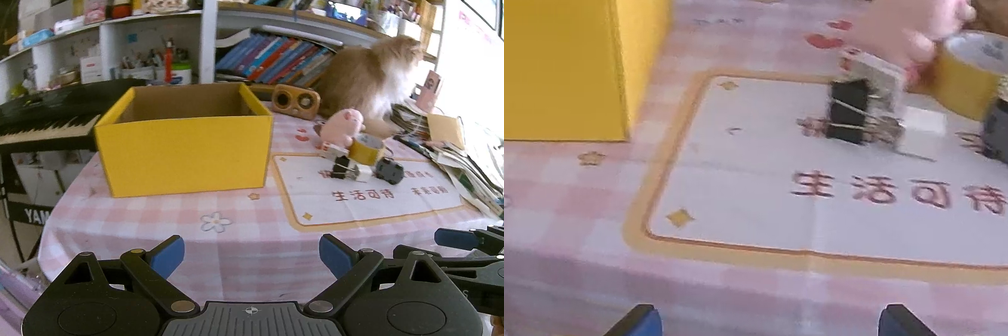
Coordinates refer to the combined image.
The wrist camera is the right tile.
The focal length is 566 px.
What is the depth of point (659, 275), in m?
0.275
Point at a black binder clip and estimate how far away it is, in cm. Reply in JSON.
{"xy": [853, 119], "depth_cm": 35.9}
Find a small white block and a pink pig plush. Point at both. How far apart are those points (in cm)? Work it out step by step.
Small white block: pixel (924, 126), depth ≈ 34.7 cm
Pink pig plush: pixel (920, 5), depth ≈ 39.1 cm
Gap across the image ≈ 9.6 cm
Depth gap = 39.1 - 34.7 = 4.4 cm
Total distance = √(gap across the image² + depth gap²) = √(9.6² + 4.4²) = 10.6 cm
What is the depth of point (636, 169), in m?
0.341
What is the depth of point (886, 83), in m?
0.395
